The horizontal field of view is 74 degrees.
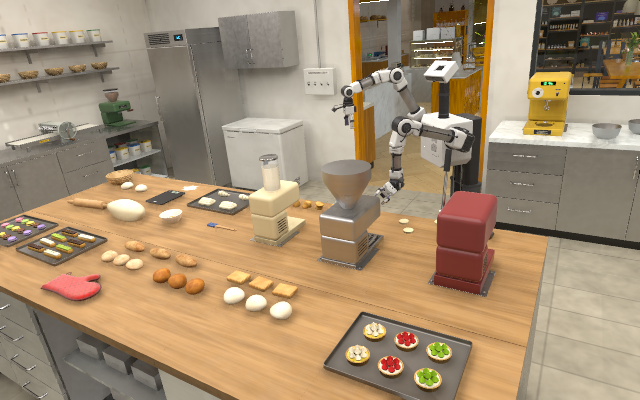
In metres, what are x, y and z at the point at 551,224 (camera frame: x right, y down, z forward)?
(2.016, 0.213, 3.701)

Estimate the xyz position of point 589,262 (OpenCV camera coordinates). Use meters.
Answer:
(2.149, 0.498, 3.390)

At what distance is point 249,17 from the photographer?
489.9 cm

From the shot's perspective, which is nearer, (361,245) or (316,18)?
(361,245)

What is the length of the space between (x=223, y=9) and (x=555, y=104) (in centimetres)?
405.8

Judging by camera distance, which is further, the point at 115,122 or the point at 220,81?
the point at 115,122

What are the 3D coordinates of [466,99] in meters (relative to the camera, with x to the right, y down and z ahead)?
(2.716, -1.863, 7.878)

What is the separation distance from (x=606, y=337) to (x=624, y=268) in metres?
0.935

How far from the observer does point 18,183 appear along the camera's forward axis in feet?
14.245

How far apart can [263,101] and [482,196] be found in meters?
4.381

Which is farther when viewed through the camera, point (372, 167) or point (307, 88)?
point (372, 167)

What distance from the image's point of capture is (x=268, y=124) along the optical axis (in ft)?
17.035

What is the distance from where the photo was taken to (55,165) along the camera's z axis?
4.674 metres

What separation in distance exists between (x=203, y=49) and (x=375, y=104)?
3158 mm

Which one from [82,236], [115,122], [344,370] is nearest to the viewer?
[344,370]

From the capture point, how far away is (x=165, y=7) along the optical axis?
5.936 m

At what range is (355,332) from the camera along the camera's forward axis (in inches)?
58.99

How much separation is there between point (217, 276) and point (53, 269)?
0.877 metres

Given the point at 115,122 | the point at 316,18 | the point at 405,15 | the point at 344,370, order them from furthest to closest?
the point at 405,15
the point at 115,122
the point at 316,18
the point at 344,370

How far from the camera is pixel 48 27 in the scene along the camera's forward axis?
505.4 cm

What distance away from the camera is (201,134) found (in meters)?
5.299

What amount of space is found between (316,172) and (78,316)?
13.505 ft

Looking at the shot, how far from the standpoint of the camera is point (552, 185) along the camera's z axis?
3.582m
